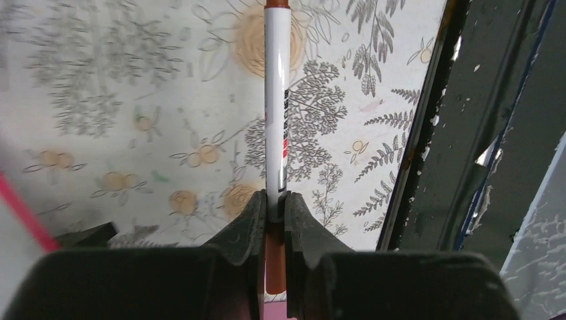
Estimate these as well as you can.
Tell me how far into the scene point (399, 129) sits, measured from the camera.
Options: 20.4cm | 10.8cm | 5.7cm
20.4cm
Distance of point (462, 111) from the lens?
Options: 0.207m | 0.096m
0.207m
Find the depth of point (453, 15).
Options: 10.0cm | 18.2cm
18.2cm
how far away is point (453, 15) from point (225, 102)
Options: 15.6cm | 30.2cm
15.6cm
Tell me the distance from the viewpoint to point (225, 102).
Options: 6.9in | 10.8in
6.9in
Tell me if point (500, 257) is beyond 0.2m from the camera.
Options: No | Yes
Yes
